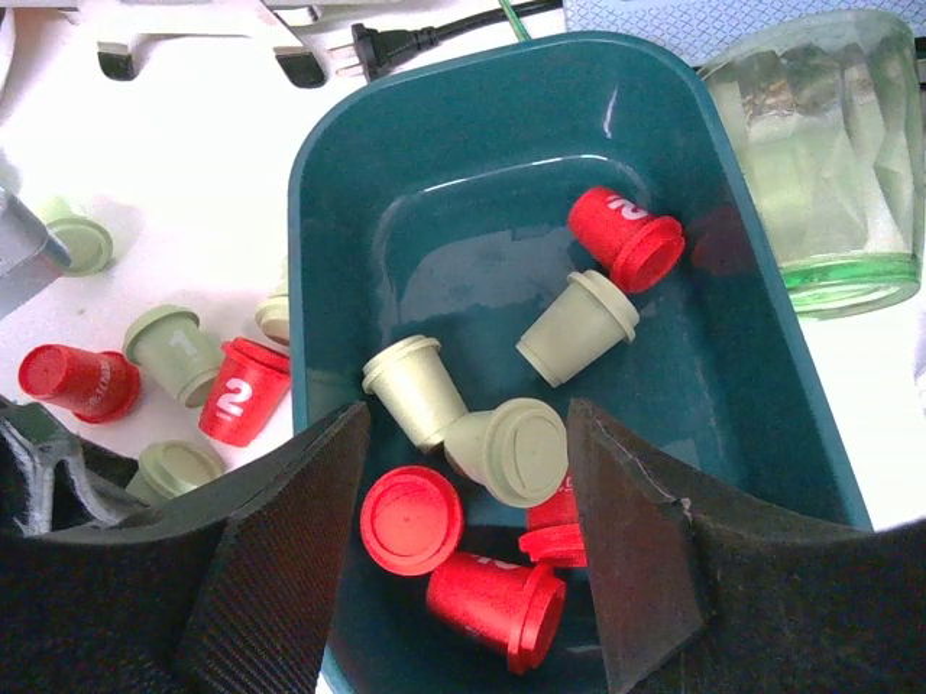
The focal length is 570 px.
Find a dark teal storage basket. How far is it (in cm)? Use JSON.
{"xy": [436, 187], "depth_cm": 28.1}
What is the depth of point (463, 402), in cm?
23.3
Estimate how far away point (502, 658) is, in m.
0.202
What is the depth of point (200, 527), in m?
0.070
